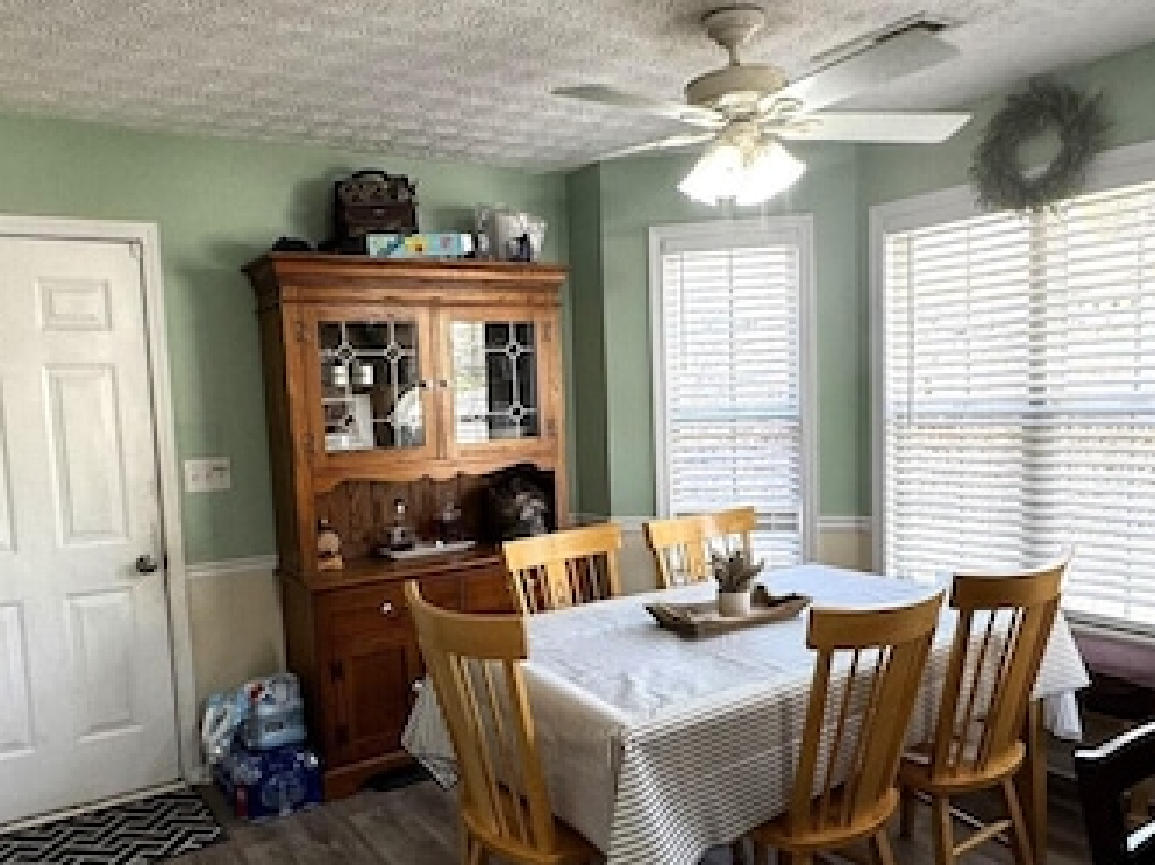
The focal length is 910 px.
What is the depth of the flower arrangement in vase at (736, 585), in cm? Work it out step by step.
Endpoints: (738, 544), (737, 617)
True size ~ 20.5 cm
Size in pixels = sqrt((738 - 737)**2 + (617 - 544)**2) = 73 px
Depth = focal length * true size / size in pixels = 910 * 20.5 / 73 = 255.5 cm
